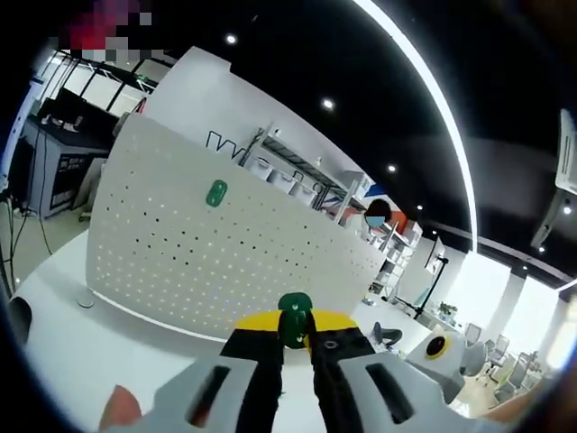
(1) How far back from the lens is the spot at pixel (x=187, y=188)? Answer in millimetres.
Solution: 270 mm
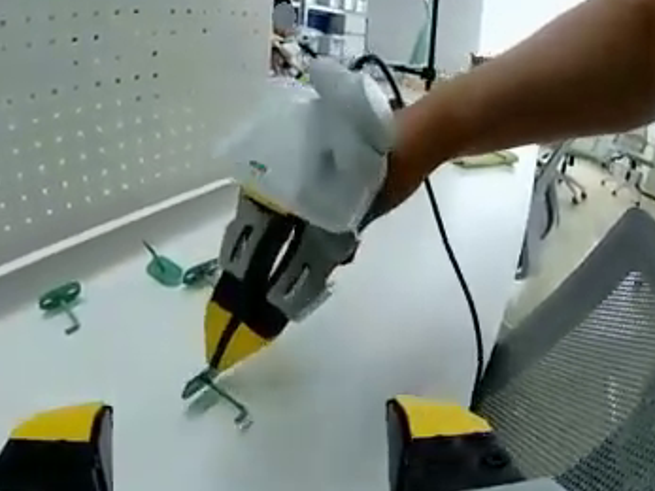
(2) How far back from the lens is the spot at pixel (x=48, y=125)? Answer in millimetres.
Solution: 312 mm
